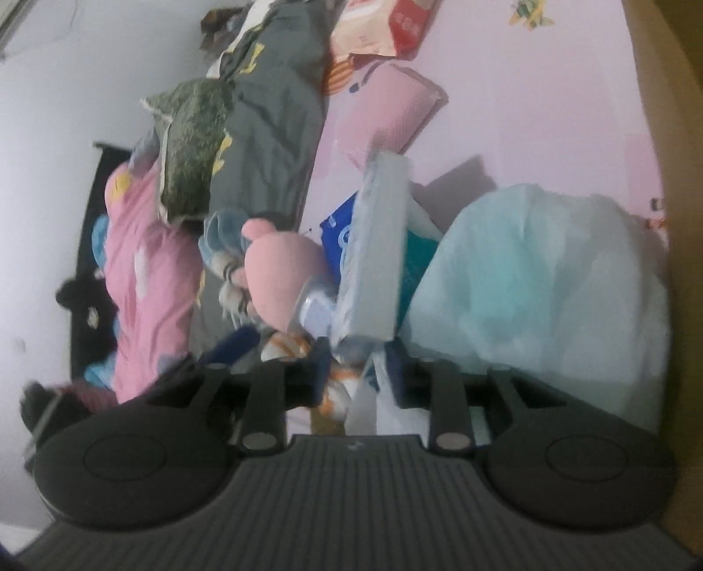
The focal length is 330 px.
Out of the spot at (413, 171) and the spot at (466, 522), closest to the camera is the spot at (466, 522).
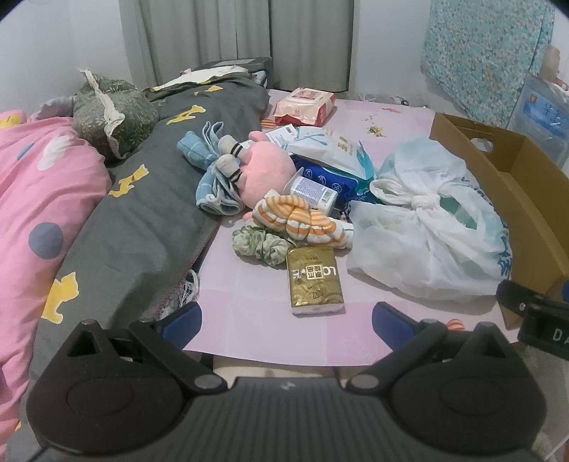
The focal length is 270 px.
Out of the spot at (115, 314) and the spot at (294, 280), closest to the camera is the spot at (115, 314).
